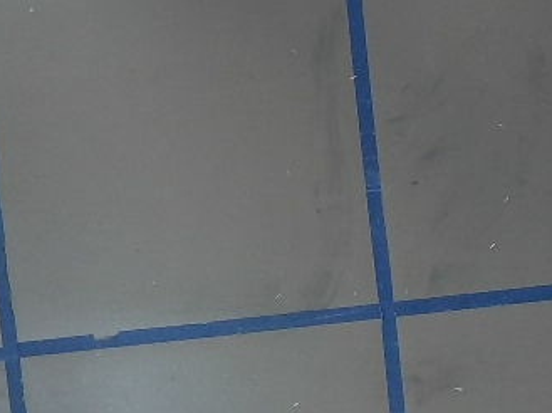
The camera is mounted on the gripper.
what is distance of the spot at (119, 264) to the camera 508 millimeters
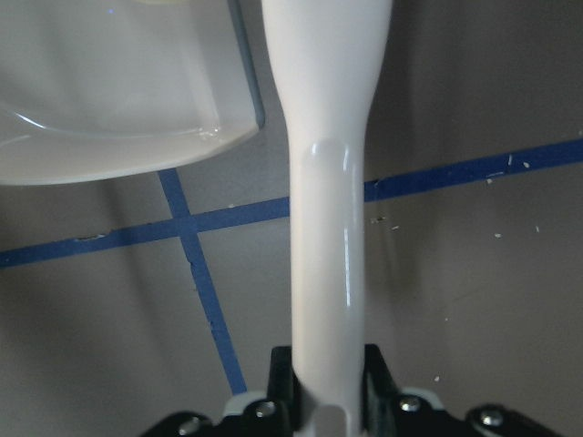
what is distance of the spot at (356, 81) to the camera 126 millimeters
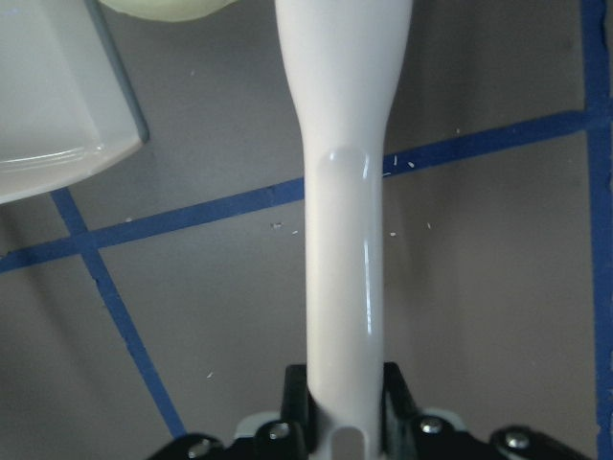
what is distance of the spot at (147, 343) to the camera 241 millimeters
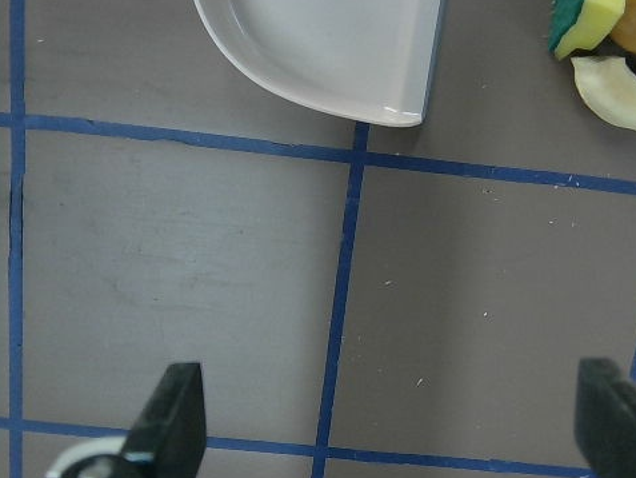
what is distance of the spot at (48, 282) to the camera 470 millimeters
